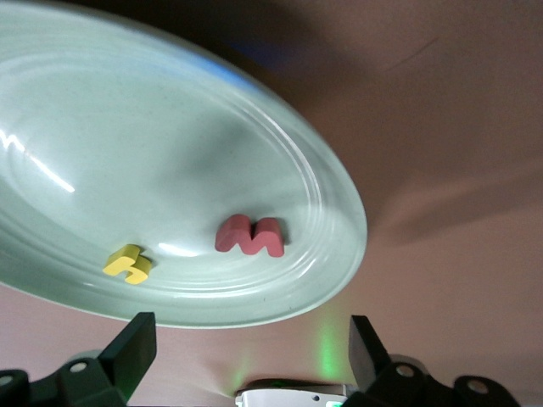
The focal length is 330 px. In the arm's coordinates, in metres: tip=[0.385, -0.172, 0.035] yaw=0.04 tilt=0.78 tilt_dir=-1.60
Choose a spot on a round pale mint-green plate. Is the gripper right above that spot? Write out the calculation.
Round pale mint-green plate: at (331, 255)
Spot straight below the gripper: (260, 265)
Error right in the picture ≈ 0.036 m
Error up in the picture ≈ 0.031 m
Picture right, in the arm's axes = (cos(yaw), sin(yaw)) = (cos(0.04), sin(0.04)) = (0.999, 0.040)
Picture up, in the arm's axes = (-sin(yaw), cos(yaw)) = (-0.040, 0.999)
Move = error right × picture right + error up × picture up = 0.036 × (0.999, 0.040) + 0.031 × (-0.040, 0.999) = (0.035, 0.032) m
Target = tip + move = (0.385, -0.172) + (0.035, 0.032) = (0.420, -0.140) m
Length of the move = √(0.035² + 0.032²) = 0.047 m
Lined up (within 0.02 m)? 0.047 ≥ 0.02, so no
